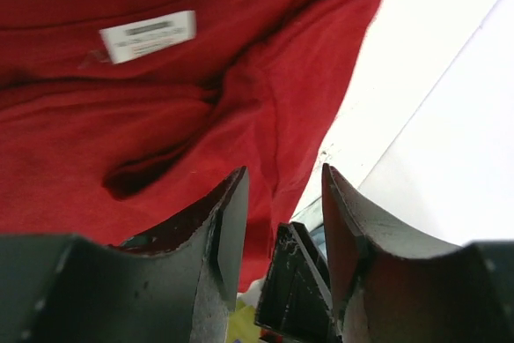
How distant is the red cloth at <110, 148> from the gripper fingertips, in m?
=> 0.070 metres
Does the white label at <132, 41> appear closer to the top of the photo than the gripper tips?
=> yes
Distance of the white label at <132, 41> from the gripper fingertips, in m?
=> 0.078 metres
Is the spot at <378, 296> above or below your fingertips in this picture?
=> below
